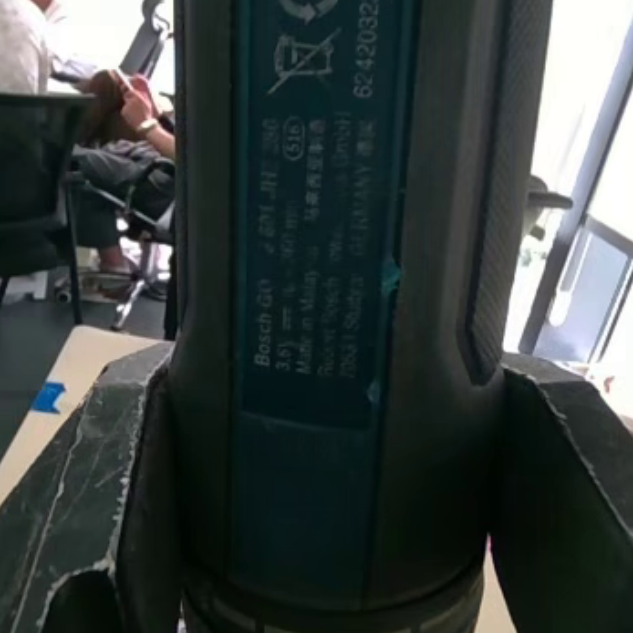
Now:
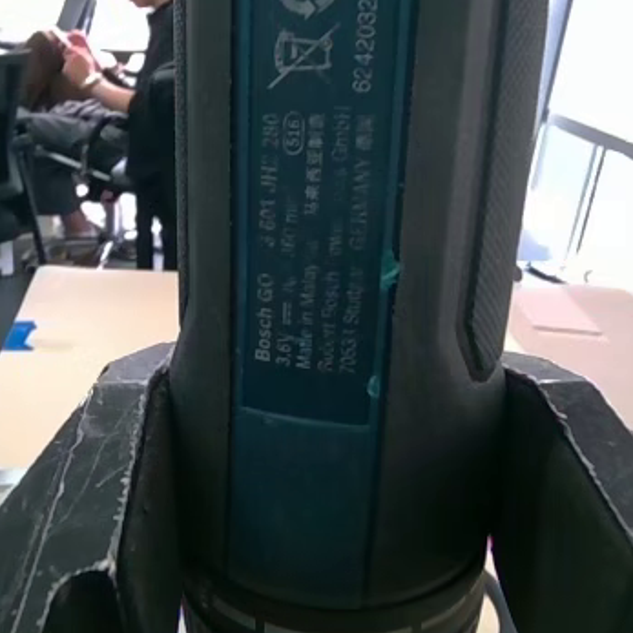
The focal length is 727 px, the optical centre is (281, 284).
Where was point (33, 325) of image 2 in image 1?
[62, 388]
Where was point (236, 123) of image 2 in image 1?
on the gripper
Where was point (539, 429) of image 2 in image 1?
on the gripper
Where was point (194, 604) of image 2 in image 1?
on the gripper
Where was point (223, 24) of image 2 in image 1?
on the gripper
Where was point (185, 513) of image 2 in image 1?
on the gripper
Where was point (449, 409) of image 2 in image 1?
on the gripper
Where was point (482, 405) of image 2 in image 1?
on the gripper
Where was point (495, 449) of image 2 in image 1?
on the gripper
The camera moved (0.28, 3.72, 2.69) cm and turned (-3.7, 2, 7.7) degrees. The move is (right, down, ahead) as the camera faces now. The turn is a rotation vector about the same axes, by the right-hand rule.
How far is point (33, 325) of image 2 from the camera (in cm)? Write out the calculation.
Match in image 1: (62, 388)
Lens distortion: small
Corrected for the turn = (62, 388) rotated by (3.7, -2, -7.7) degrees = (49, 372)
Shift in y = 372 - 325 = 47 px
Pixels from centre = 372 - 284 = 88 px
Depth = (focal length × move down - pixels from centre × move ahead) / shift = (727 × 3.72 - 88 × 2.69) / 47 = (2704.44 - 236.72) / 47 = 2467.72 / 47 = 52.5 cm
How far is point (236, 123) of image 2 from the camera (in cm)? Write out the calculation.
Match in image 1: it moves with the camera, so can't triangulate
Depth by eye ≈ 6.3 cm
